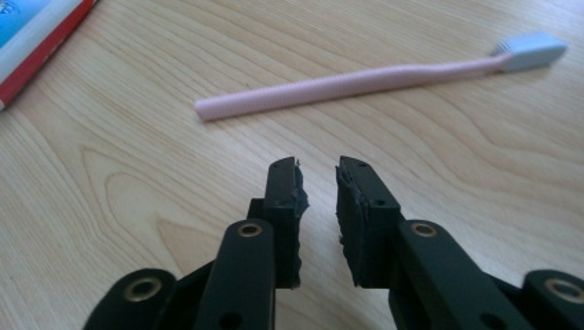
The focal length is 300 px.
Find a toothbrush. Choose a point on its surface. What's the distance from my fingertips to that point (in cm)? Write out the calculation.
Where the fingertips would meet: pixel (315, 182), depth ≈ 11.2 cm
Toothbrush: pixel (526, 51), depth ≈ 14.6 cm
Forward = object depth - fingertip depth = 14.6 - 11.2 = 3.4 cm
Right of the fingertips ≈ 10.7 cm
Down from the fingertips ≈ -6.2 cm
Distance = √(forward² + right² + down²) = √(3.4² + 10.7² + (-6.2)²) = 12.8 cm
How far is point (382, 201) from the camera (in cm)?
7.5
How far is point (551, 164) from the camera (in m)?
0.129
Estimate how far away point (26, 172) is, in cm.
16.7
